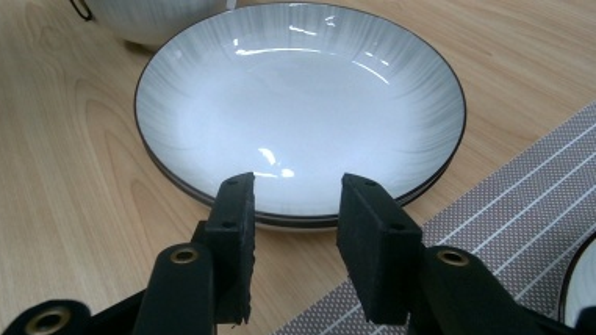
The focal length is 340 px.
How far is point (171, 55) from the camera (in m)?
0.21
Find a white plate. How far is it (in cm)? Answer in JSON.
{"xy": [298, 93], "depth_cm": 22.7}
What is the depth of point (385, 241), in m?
0.07
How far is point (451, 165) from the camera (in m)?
0.20
